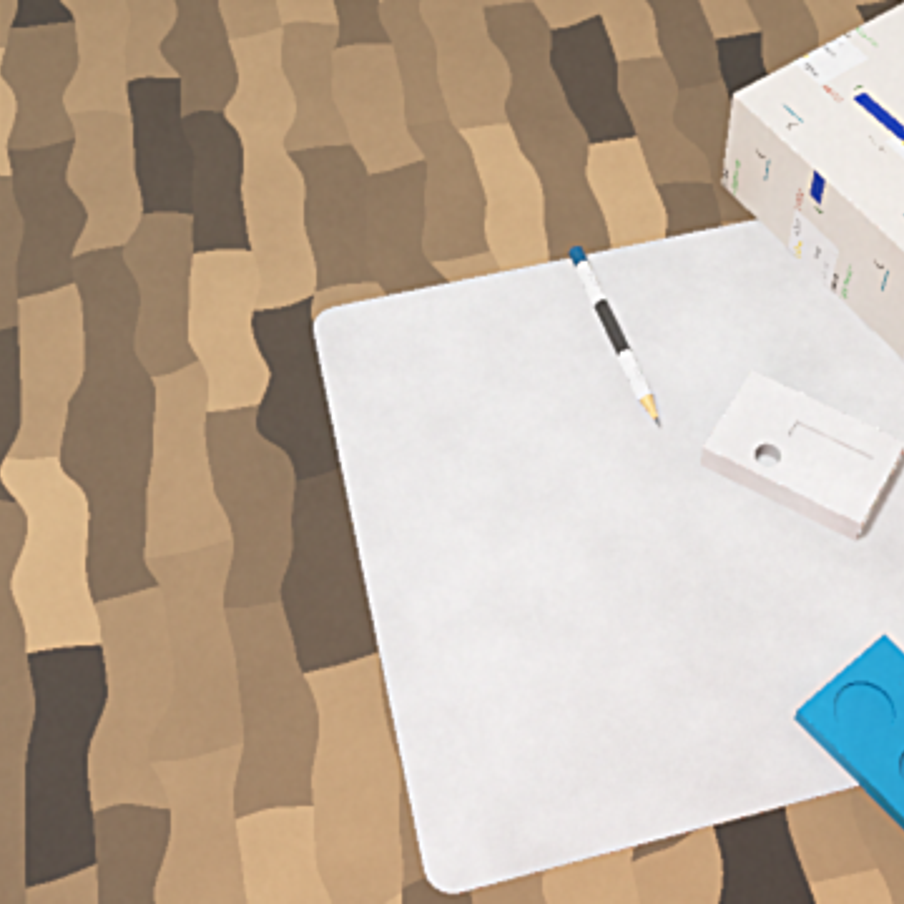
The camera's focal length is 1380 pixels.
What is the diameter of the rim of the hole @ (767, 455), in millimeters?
14
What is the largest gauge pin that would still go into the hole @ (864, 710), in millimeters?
28
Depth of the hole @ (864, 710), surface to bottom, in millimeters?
4
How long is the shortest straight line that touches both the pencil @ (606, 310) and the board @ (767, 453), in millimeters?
28
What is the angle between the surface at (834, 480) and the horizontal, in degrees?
0
